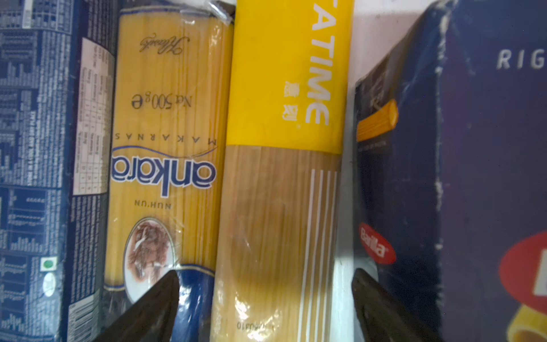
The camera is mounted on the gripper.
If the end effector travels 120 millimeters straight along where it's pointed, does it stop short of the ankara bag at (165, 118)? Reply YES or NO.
NO
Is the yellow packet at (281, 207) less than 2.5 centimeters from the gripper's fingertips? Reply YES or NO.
NO
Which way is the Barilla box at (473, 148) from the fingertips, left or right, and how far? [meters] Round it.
Something like 0.08 meters to the right.
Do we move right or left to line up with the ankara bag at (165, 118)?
For the ankara bag at (165, 118), it's left.
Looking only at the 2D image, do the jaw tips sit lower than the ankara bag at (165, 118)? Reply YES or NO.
YES.
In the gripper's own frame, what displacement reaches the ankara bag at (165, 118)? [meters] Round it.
You'd move 0.06 meters to the left, 0.06 meters up and 0.07 meters forward.
